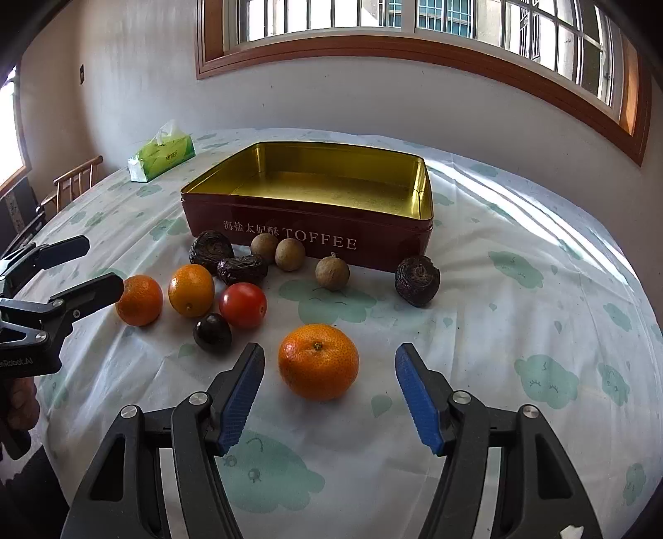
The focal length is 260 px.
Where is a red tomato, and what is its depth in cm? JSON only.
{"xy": [243, 305], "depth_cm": 15.0}
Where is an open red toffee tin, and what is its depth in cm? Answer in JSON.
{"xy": [315, 241], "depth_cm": 20.3}
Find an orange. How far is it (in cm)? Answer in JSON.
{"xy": [139, 299], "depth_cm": 14.5}
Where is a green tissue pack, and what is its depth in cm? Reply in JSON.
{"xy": [162, 160], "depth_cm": 38.4}
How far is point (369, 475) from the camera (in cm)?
9.9
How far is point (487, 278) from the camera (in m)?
0.20
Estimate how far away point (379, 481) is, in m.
0.10
